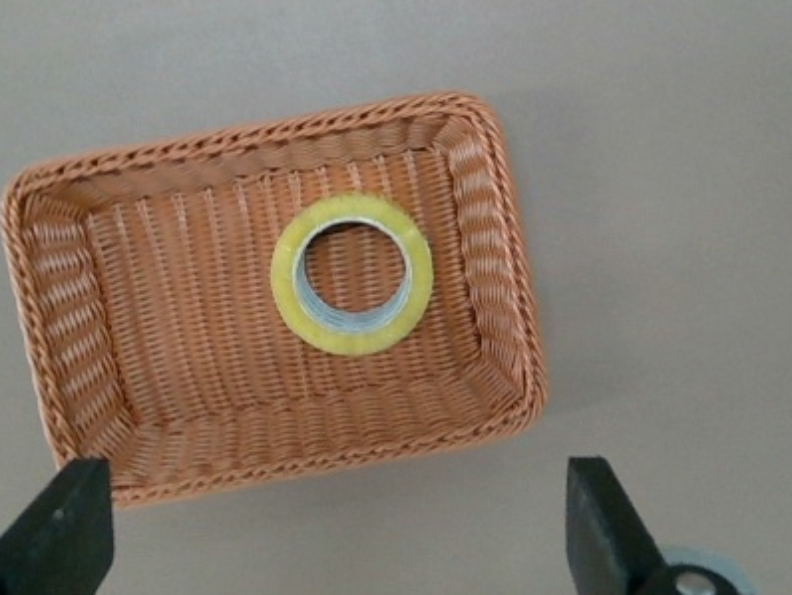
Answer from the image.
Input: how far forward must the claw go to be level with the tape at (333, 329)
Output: around 36.4 centimetres
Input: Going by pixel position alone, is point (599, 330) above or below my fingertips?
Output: above
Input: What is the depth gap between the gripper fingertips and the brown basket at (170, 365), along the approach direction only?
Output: around 40.6 centimetres
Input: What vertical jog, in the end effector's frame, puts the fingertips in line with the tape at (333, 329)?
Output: down: 7.0 centimetres
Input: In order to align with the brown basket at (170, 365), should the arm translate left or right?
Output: left
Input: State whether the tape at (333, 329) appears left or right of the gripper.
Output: left
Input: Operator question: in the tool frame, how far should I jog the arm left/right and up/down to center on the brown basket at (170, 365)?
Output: left: 15.6 centimetres, down: 11.0 centimetres
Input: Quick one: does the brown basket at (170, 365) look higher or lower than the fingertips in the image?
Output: higher
